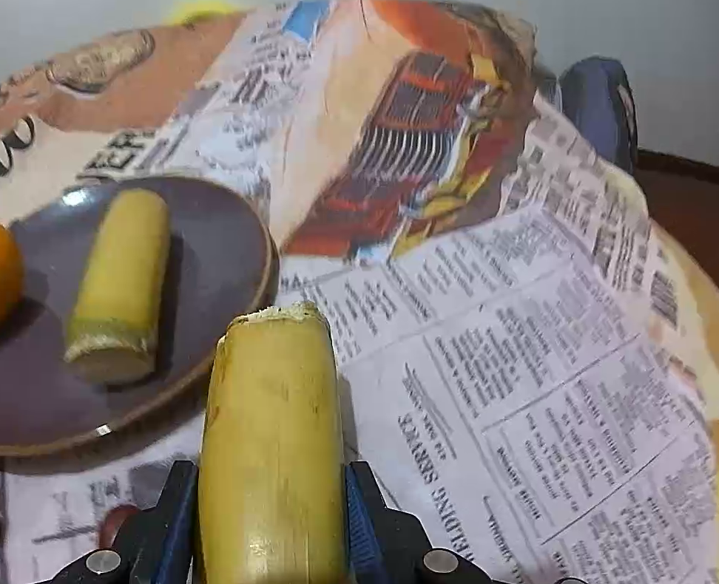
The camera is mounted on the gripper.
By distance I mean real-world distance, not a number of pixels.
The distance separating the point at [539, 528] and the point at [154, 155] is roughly 33.4 centimetres.
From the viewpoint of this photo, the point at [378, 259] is 21.2 centimetres away.
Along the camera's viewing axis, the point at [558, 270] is 20.2 centimetres out.
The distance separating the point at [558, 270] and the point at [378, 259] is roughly 8.6 centimetres.
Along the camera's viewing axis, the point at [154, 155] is 31.2 centimetres out.
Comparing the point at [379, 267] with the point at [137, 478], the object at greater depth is the point at [379, 267].
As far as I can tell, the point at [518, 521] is 12.8 centimetres from the camera.
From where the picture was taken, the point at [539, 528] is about 12.6 centimetres away.
